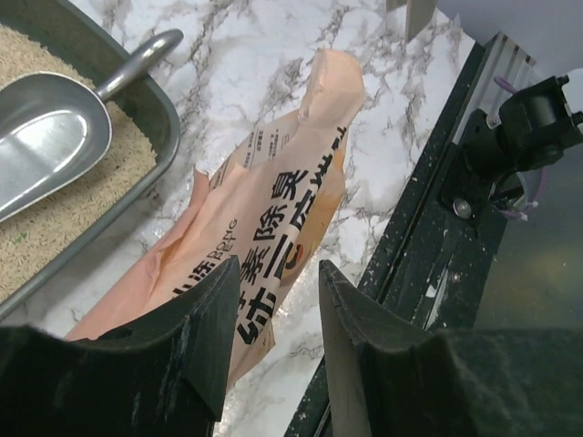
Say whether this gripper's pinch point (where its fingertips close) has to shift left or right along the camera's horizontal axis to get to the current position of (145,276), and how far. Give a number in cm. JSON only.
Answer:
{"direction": "left", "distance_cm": 8.5}

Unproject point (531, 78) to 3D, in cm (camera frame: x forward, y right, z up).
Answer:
(64.5, 43.4, 26.4)

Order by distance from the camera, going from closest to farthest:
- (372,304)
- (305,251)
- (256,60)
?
(372,304), (305,251), (256,60)

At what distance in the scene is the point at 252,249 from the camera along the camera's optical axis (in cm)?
20.2

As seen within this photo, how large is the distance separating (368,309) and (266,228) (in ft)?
0.39

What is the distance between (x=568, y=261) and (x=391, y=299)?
0.33 meters

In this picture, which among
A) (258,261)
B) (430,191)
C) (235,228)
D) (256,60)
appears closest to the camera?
(258,261)

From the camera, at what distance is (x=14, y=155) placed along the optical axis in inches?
11.09

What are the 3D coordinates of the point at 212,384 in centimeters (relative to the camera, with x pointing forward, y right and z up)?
(9.6, -2.2, -4.4)

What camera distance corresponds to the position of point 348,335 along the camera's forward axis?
0.245 feet

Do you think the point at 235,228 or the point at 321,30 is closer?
the point at 235,228

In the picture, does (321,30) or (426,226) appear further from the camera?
(321,30)

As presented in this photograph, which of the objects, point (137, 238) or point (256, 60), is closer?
point (137, 238)

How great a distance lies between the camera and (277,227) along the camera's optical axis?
7.77 inches

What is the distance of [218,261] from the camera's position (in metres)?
0.22

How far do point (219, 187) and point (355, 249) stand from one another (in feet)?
0.64

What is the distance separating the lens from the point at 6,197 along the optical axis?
275mm

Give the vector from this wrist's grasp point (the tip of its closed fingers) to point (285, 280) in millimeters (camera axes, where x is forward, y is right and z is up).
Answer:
(127, 0, -26)

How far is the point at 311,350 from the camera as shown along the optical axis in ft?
1.18

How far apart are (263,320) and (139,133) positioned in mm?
266

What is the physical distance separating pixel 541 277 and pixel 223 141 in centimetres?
47.6

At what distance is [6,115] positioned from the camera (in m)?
0.28

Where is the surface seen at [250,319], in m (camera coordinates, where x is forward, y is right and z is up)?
(0.171, -0.021, -0.046)

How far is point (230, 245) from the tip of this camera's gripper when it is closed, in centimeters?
7.8

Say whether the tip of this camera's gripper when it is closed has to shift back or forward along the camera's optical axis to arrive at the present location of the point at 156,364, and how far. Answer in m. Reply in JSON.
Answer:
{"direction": "back", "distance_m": 0.091}

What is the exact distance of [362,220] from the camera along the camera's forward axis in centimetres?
42.8

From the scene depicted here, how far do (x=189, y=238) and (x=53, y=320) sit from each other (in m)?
0.15
